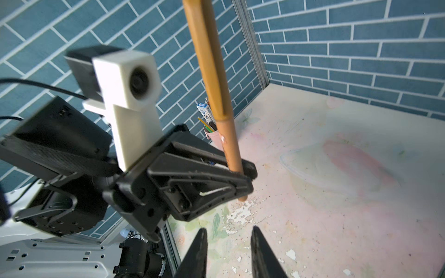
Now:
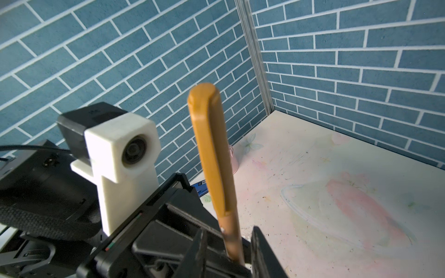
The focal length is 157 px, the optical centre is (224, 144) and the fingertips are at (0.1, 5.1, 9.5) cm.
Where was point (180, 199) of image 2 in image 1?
[184, 139]
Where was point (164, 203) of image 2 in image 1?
[169, 141]
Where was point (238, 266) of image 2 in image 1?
[238, 175]
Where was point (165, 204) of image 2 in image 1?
[171, 142]
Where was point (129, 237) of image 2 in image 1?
[143, 165]
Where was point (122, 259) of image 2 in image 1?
[139, 181]
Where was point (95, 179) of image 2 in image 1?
[107, 111]
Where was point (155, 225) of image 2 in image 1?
[164, 155]
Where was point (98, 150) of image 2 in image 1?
[108, 77]
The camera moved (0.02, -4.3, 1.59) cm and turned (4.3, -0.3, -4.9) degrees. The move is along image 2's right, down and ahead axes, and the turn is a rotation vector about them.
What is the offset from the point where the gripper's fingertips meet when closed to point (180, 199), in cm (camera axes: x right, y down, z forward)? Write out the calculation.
Same point in image 1: (184, 139)
Lens distortion: small
Corrected for the turn = (184, 139) rotated by (-4.3, 0.3, 4.9) degrees = (185, 147)
Parallax in y = 147 - 199 = -52 px
Pixels from centre = 147 - 144 = 3 px
Depth = (focal length · move down - pixels from centre · move ahead) / parallax = (157 · (-4.3) - 3 · 1.59) / (-52) = (-675.1 - 4.77) / (-52) = -679.87 / (-52) = 13.1 cm
Right of the camera ≈ -3.7 cm
Down from the camera ≈ 4.4 cm
Offset = (right, down, depth) - fingertips = (-3.7, 4.4, 13.1) - (0.1, 5.1, 9.5) = (-3.8, -0.7, 3.6) cm
Would closing now pinch that exact spot? no
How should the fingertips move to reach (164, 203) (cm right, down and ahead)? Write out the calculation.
Same point in image 1: (169, 141)
Lens distortion: small, but non-square pixels can throw off triangulation
Estimated depth ≈ 13.2 cm
Right of the camera ≈ -5.1 cm
Down from the camera ≈ 4.6 cm
Offset = (right, down, depth) - fingertips = (-5.1, 4.6, 13.2) - (0.1, 5.1, 9.5) = (-5.2, -0.5, 3.7) cm
Would closing now pinch that exact spot? no
